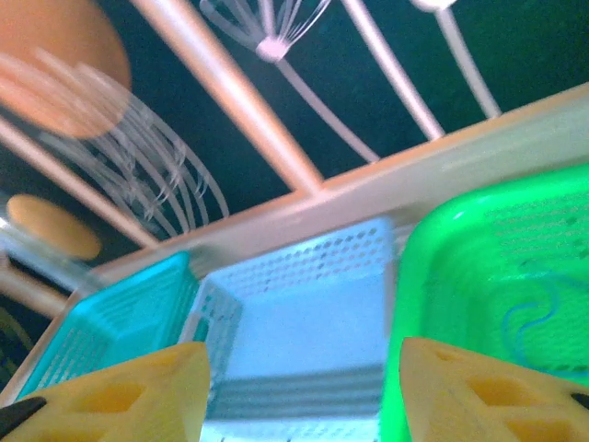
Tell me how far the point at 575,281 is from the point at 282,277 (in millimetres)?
326

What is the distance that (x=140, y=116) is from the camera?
1.456 ft

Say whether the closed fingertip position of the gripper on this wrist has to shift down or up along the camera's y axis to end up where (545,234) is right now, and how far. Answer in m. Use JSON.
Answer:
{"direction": "up", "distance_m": 0.026}

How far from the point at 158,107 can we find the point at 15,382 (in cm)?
61.3

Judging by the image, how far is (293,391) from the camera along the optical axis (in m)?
0.419

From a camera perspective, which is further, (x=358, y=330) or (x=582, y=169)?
(x=358, y=330)

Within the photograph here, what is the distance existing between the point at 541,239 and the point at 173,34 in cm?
39.4

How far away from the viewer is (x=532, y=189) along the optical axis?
0.294m

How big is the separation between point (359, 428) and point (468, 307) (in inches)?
5.69

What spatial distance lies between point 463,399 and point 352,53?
33.3 cm

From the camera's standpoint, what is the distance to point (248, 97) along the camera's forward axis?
39.2 cm

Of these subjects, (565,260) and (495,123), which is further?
(495,123)

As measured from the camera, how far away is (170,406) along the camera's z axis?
0.070 m

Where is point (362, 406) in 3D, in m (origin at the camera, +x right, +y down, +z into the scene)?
(0.068, 0.181, 0.360)

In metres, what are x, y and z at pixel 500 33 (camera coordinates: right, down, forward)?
(0.171, -0.158, 0.298)

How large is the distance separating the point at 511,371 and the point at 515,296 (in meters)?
0.311

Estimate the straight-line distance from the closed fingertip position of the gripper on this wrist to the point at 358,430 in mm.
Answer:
259

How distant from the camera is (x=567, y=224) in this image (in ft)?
0.980

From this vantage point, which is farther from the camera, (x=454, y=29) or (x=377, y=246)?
(x=377, y=246)

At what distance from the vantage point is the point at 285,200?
500mm

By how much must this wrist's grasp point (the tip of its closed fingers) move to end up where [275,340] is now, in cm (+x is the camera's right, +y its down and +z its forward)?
(-2.7, 12.0, 39.3)

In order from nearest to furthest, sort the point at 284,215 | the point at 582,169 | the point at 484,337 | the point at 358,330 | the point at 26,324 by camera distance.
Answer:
the point at 582,169, the point at 484,337, the point at 358,330, the point at 284,215, the point at 26,324

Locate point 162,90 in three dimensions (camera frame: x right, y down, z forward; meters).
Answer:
(-0.149, -0.152, 0.410)

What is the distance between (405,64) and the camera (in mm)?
332

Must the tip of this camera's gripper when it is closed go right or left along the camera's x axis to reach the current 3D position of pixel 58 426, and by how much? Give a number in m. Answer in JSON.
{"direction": "left", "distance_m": 0.041}

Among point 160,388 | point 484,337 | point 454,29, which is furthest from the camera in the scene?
point 484,337

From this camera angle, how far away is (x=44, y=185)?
1.950 ft
